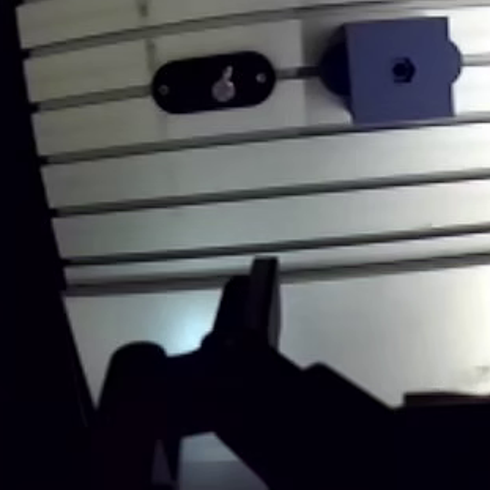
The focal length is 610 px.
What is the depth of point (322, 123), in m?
0.507
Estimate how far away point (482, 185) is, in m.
0.520
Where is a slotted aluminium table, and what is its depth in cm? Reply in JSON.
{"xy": [445, 197], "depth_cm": 52.4}
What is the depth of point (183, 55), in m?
0.490
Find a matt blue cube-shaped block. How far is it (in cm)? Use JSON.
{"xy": [400, 70], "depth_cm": 43.4}
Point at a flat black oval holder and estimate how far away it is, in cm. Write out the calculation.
Location: (180, 89)
Edges: (150, 91), (277, 74)
Size in pixels = sqrt((277 - 150)**2 + (91 - 74)**2) = 128 px
Physical size ~ 10.7 cm
Depth = focal length * physical size / size in pixels = 610 * 10.7 / 128 = 51.0 cm
